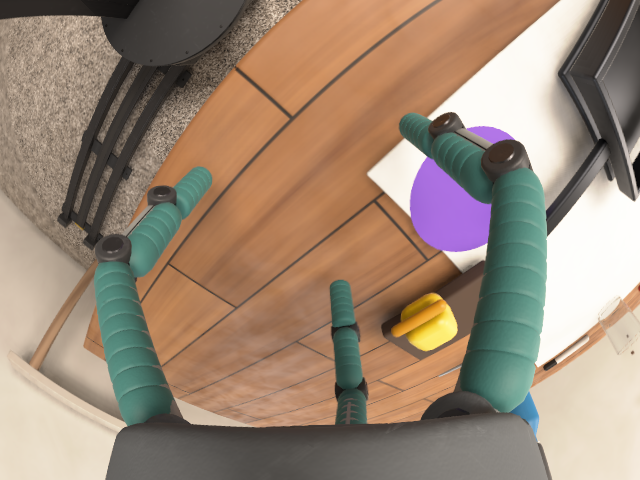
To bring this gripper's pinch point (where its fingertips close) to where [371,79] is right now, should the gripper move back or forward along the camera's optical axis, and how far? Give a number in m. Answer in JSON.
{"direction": "back", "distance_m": 0.022}

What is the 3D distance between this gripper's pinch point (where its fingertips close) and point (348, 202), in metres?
0.036

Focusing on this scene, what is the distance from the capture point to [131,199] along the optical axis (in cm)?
99.8

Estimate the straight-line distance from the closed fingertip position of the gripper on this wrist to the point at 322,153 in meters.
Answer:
0.034

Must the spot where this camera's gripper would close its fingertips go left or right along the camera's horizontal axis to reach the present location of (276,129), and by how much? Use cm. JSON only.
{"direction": "left", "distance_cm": 2.5}

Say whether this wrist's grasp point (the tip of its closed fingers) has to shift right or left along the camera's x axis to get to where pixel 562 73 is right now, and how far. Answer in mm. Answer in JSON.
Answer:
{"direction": "right", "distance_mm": 178}

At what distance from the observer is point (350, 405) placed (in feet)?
0.396

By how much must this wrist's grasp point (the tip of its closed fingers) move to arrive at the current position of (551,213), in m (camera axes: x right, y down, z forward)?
(0.188, 0.001, 0.001)

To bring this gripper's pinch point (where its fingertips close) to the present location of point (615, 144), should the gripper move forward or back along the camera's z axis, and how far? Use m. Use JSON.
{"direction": "back", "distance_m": 0.049}

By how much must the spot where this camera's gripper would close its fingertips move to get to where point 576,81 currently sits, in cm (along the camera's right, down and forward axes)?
(17.8, -8.7, -5.8)

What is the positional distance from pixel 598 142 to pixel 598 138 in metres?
0.024

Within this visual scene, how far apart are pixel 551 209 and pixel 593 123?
0.091 meters

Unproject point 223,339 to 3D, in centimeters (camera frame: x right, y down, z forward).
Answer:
(-11.1, 11.5, 29.2)

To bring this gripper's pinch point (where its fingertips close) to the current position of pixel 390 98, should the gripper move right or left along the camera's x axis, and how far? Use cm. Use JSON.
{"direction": "right", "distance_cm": 4.5}

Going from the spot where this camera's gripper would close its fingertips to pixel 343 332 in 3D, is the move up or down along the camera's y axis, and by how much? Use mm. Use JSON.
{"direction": "down", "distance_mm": 79}

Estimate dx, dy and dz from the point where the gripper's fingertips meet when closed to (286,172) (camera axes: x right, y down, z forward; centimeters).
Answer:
(-2.0, -2.3, 1.3)

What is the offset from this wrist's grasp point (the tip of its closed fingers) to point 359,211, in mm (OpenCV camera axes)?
(31, 1, 32)

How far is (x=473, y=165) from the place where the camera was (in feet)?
0.239

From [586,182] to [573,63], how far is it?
95 millimetres

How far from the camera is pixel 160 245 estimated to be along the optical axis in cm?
9.7
